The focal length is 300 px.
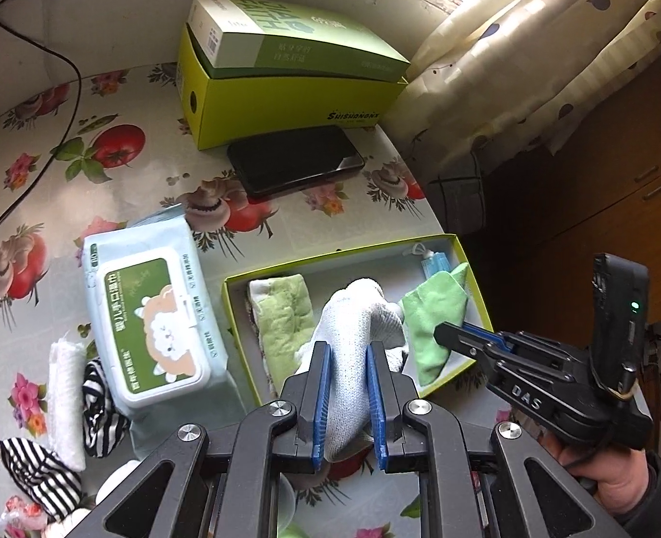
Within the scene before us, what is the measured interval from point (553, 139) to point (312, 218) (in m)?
0.84

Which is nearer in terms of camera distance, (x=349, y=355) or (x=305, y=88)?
(x=349, y=355)

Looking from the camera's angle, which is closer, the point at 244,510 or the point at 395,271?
the point at 244,510

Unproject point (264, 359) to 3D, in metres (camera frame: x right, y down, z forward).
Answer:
(-0.053, 0.072, 0.226)

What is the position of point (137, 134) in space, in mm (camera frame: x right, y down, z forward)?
(-225, -155, 261)

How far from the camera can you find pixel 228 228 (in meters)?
0.27

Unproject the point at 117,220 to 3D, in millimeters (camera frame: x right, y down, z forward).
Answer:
(-204, -47, 226)

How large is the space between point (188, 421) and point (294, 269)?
0.15 metres

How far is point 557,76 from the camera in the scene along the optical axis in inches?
11.91

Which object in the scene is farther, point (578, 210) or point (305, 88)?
point (578, 210)

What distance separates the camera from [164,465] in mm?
54

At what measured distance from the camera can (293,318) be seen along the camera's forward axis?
8.86 inches

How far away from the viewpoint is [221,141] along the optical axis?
0.968 feet

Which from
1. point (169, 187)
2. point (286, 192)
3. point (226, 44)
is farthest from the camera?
point (286, 192)

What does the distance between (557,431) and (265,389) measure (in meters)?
0.21

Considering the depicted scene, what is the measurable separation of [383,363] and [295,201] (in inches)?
9.66

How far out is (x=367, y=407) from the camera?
108 millimetres

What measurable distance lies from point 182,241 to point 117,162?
16.6cm

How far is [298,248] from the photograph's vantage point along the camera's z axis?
29.6 centimetres

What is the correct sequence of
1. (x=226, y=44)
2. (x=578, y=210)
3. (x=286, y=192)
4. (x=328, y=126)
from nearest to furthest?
(x=226, y=44) < (x=286, y=192) < (x=328, y=126) < (x=578, y=210)

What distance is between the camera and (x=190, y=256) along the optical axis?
7.50 inches

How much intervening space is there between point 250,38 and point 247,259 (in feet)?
0.67

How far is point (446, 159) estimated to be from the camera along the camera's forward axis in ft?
1.57
